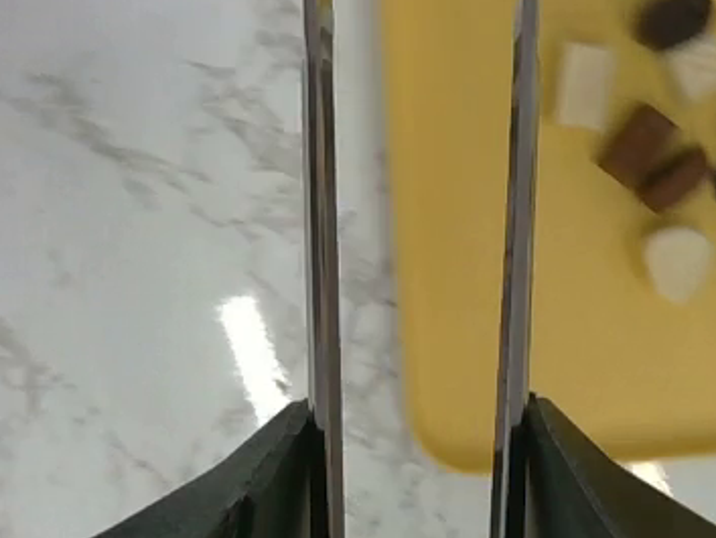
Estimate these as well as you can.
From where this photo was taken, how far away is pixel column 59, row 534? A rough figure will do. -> 0.40 metres
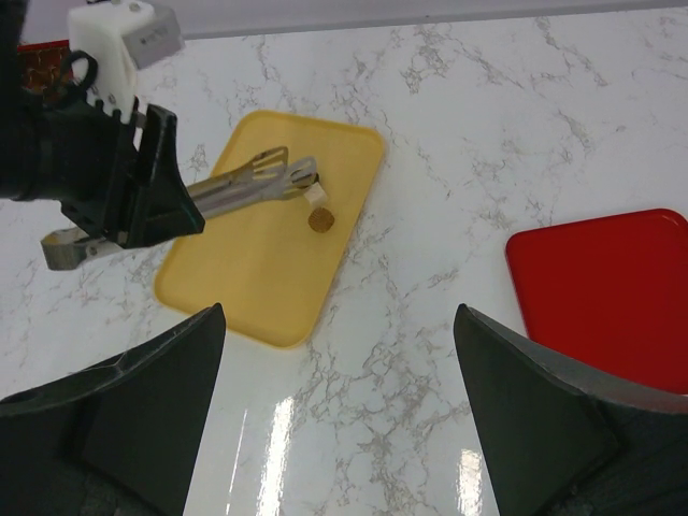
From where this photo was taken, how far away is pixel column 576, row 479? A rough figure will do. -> 0.07 metres
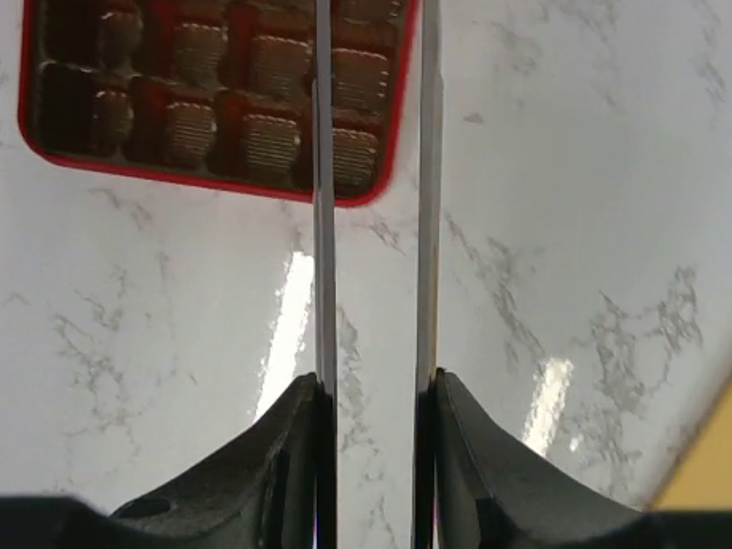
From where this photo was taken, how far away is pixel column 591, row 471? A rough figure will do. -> 0.37 metres
